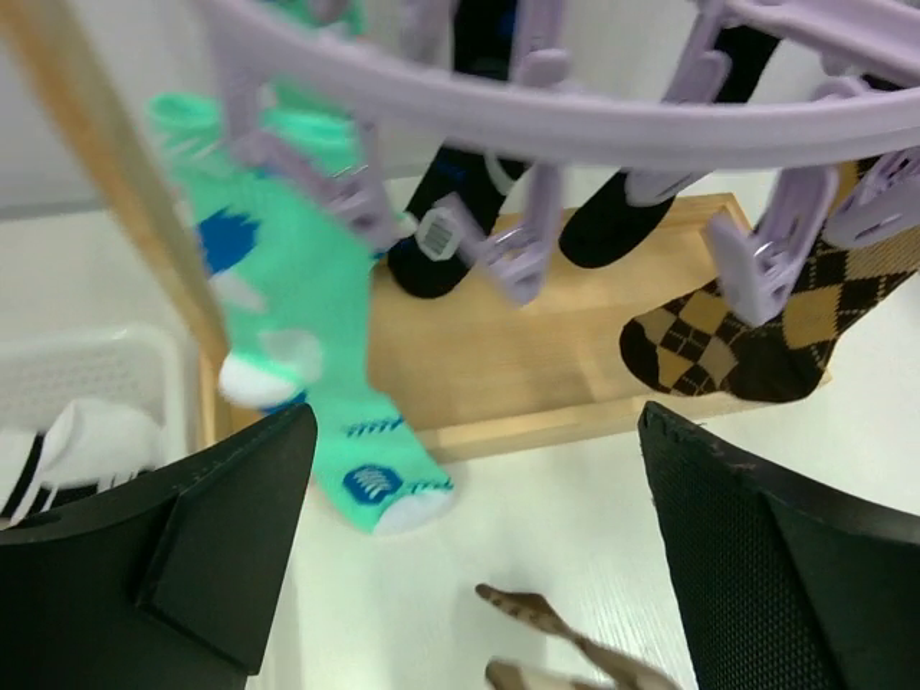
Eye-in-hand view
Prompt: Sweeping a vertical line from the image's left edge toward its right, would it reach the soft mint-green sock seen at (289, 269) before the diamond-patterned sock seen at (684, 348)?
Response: Yes.

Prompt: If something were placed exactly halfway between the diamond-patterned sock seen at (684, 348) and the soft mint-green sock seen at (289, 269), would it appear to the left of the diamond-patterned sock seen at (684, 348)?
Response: Yes.

